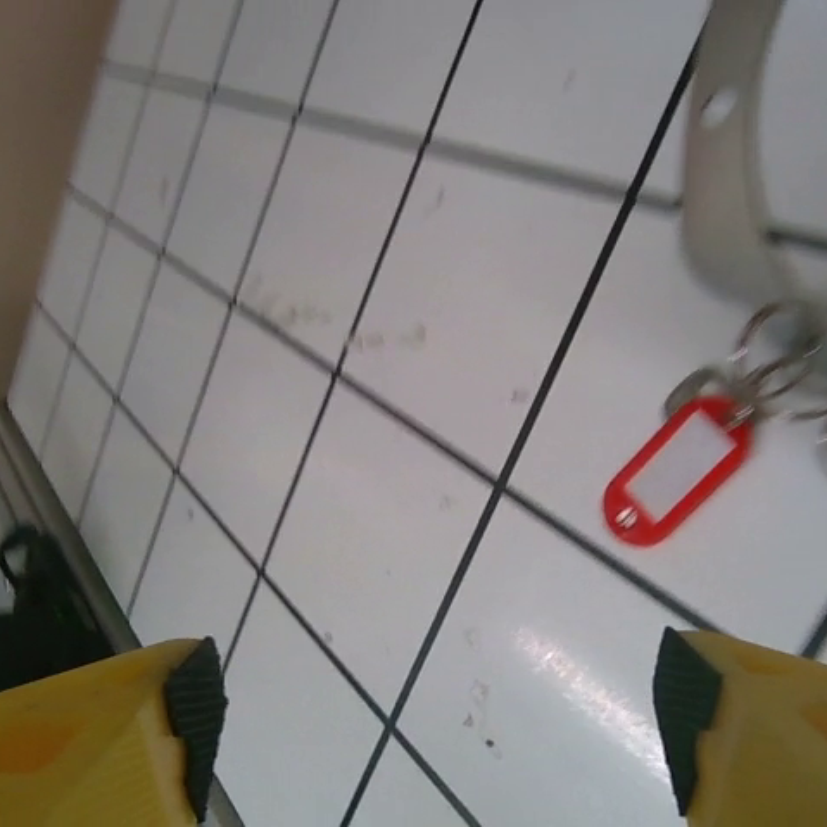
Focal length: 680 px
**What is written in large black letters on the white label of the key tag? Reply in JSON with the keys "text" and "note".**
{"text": null, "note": "The white label on the key tag looks blank, with no large black letters on it."}

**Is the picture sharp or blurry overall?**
The picture is somewhat soft and blurry, especially toward the left side and the top right.

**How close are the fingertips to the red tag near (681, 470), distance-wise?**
11.8 centimetres

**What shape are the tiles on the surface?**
Square

